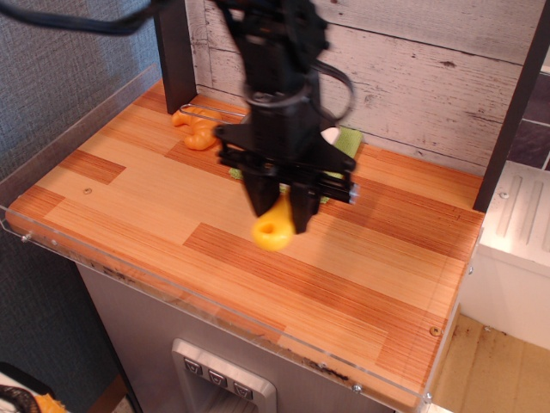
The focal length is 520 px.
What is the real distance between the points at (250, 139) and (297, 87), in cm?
5.8
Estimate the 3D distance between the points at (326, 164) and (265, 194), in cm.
6.7
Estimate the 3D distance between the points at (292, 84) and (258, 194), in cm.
9.2
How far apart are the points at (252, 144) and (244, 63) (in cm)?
6.3
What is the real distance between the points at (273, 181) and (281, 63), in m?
0.113
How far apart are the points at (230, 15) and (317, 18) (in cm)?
4.7
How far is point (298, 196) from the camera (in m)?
0.343
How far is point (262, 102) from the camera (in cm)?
29.7
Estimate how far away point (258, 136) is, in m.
0.330
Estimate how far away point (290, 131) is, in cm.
31.6
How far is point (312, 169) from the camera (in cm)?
33.7
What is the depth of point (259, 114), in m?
0.316
